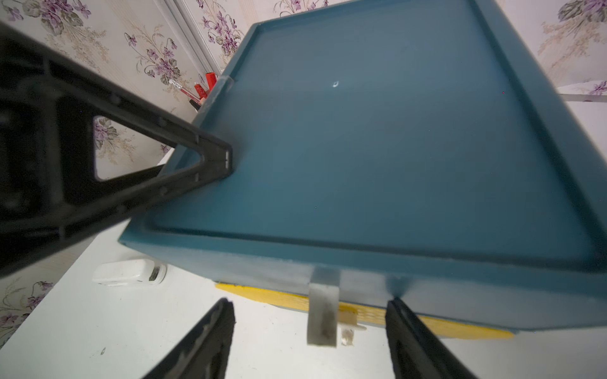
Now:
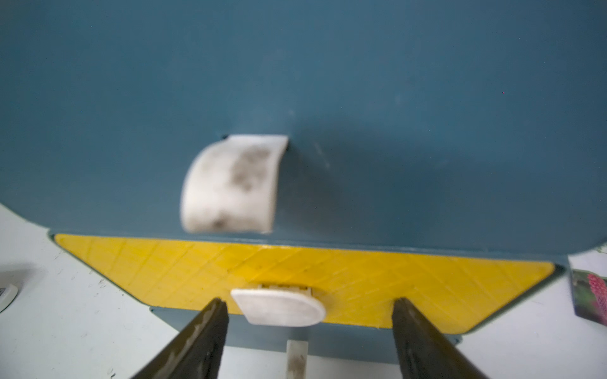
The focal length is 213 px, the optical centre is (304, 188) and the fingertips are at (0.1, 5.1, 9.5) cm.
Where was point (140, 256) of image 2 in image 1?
[257, 291]
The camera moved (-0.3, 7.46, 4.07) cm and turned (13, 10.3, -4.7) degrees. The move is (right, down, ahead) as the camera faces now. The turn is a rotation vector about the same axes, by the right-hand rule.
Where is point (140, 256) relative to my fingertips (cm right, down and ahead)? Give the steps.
Match in image 1: (257, 291)
Lens distortion: small, but non-square pixels can throw off triangulation
Estimated depth ≈ 8.8 cm
Right of the camera ≈ -6.8 cm
Down from the camera ≈ 2.6 cm
Offset = (right, down, depth) - fingertips = (-6.8, 2.6, 8.8) - (0.1, 5.1, 9.5) = (-6.9, -2.5, -0.7) cm
Is that point where the fingertips would close? no
